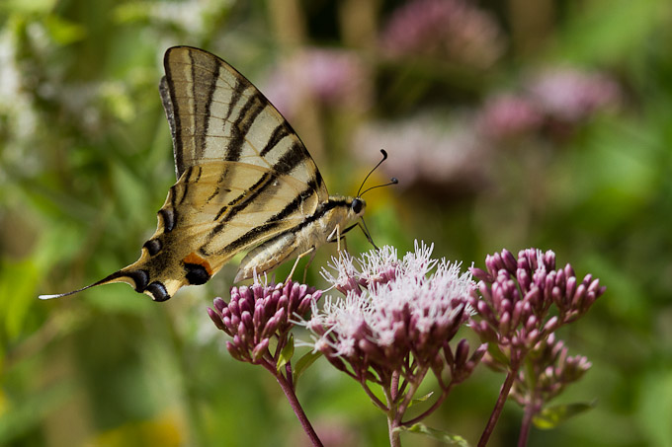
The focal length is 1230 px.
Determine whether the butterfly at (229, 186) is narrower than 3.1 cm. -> no
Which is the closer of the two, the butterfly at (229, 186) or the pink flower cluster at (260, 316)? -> The closer one is the pink flower cluster.
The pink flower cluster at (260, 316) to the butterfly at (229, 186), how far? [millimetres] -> Estimated: 43 mm.
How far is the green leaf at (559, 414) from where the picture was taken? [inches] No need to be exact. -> That's 8 in.
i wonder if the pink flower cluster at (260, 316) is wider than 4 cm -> no
